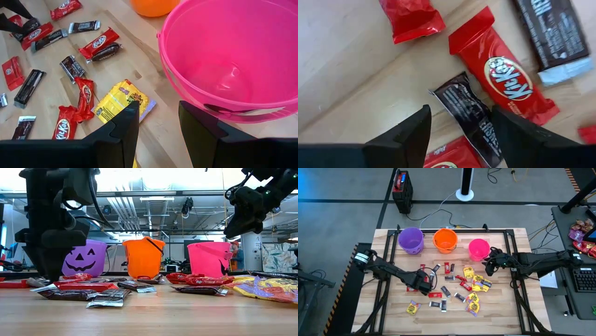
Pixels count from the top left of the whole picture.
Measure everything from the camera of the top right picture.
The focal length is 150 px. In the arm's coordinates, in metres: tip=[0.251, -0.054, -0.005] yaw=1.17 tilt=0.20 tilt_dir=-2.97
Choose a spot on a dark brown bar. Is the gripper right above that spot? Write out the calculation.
Dark brown bar: at (472, 116)
Spot straight below the gripper: (462, 110)
Offset right in the picture: about 0.007 m
Offset up in the picture: about -0.004 m
Picture right, in the arm's axes = (cos(yaw), sin(yaw)) = (cos(1.17), sin(1.17)) = (0.390, 0.921)
Picture up, in the arm's axes = (-sin(yaw), cos(yaw)) = (-0.921, 0.390)
Move = offset right * picture right + offset up * picture up = 0.007 * (0.390, 0.921) + (-0.004) * (-0.921, 0.390) = (0.006, 0.005) m
Goal = tip + move = (0.251, -0.054) + (0.006, 0.005) = (0.257, -0.049) m
Length of the move = sqrt(0.006^2 + 0.005^2) = 0.008 m
Lined up (within 0.02 m)? 0.008 < 0.02, so yes
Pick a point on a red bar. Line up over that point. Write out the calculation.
Red bar: at (502, 84)
Spot straight below the gripper: (462, 110)
Offset right in the picture: about 0.027 m
Offset up in the picture: about 0.020 m
Picture right, in the arm's axes = (cos(yaw), sin(yaw)) = (cos(1.17), sin(1.17)) = (0.390, 0.921)
Picture up, in the arm's axes = (-sin(yaw), cos(yaw)) = (-0.921, 0.390)
Move = offset right * picture right + offset up * picture up = 0.027 * (0.390, 0.921) + 0.020 * (-0.921, 0.390) = (-0.008, 0.033) m
Goal = tip + move = (0.251, -0.054) + (-0.008, 0.033) = (0.243, -0.021) m
Length of the move = sqrt((-0.008)^2 + 0.033^2) = 0.034 m
Lined up before the move (within 0.02 m)? 0.034 >= 0.02, so no
